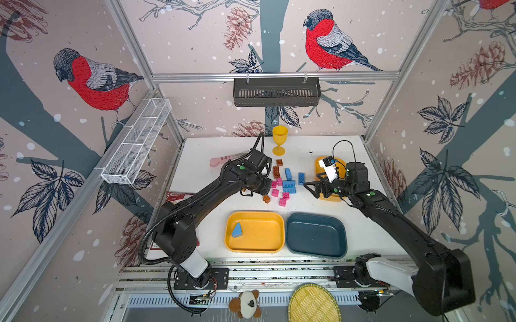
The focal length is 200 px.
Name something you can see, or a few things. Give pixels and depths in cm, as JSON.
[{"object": "blue lego brick slanted", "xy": [237, 232], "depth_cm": 84.4}, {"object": "pink lego brick", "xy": [282, 202], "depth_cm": 94.3}, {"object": "blue lego brick upright", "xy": [288, 173], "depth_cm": 105.6}, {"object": "pink lego brick", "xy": [275, 192], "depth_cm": 97.6}, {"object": "dark teal tray", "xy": [311, 235], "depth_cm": 84.6}]
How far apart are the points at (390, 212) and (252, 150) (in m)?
0.446
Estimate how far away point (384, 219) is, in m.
0.534
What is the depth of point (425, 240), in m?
0.451
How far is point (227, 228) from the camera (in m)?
0.817
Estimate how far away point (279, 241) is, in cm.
83.1
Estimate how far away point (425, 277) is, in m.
0.410
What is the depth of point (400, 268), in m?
0.531
